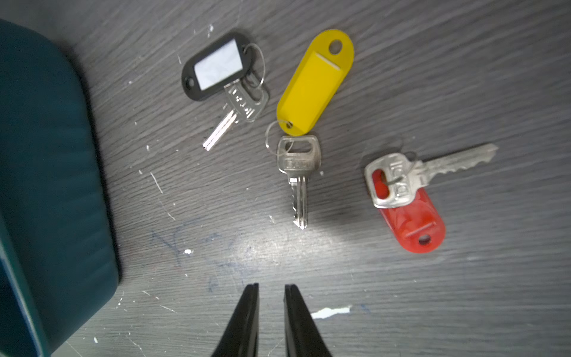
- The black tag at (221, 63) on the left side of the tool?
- Yes
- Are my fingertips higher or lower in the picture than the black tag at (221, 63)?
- The fingertips are lower in the picture.
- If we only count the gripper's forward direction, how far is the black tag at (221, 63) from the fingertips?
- It's 63 mm.
